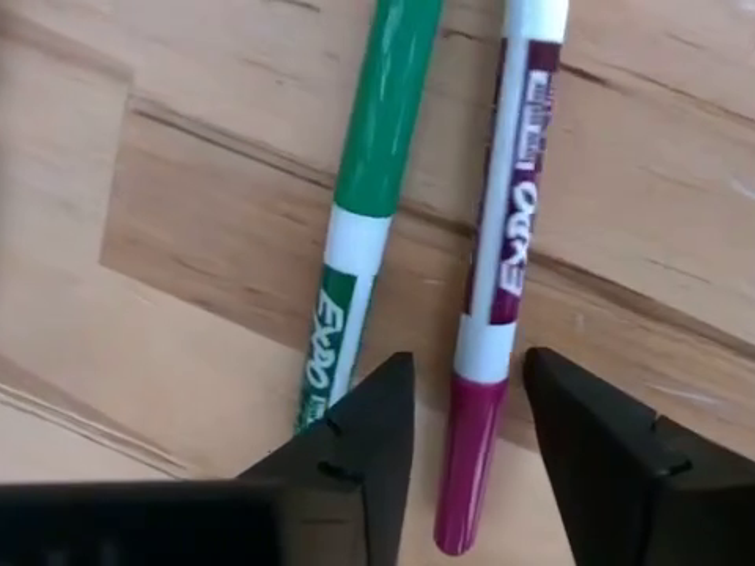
Which side of the green marker located at x=362, y=205, left or right in the camera view, faces away from the maroon-capped marker located at x=493, y=269? Answer: left
To drag the maroon-capped marker located at x=493, y=269 away from the green marker located at x=362, y=205, should I pull it rightward in the picture? Answer: yes
